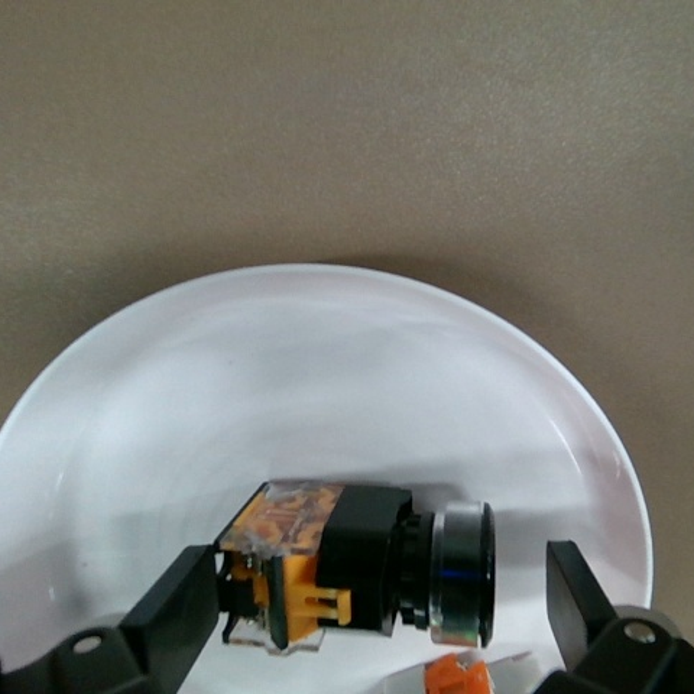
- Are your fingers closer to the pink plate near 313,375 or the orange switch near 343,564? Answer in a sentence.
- Between the pink plate near 313,375 and the orange switch near 343,564, the closer to the fingers is the orange switch.
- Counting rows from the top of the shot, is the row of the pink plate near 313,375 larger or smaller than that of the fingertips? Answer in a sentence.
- The row number is smaller for the pink plate near 313,375.
